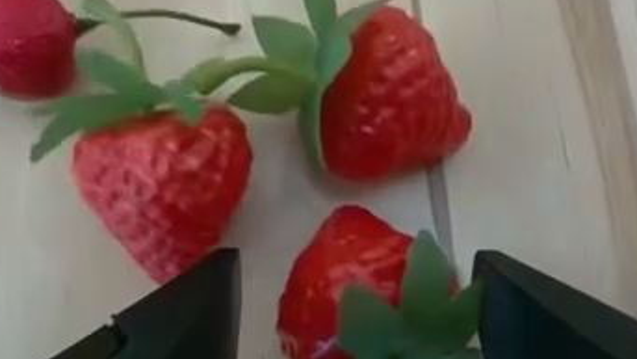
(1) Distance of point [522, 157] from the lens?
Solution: 0.129 metres.
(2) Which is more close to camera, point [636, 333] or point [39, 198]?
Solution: Point [636, 333].
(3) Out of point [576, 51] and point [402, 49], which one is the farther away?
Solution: Point [576, 51].
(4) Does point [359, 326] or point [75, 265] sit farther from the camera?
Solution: Point [75, 265].
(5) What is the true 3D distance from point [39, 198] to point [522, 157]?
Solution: 0.102 metres.
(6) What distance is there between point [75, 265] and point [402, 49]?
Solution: 0.077 metres.
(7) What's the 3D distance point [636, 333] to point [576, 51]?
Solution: 0.080 metres.
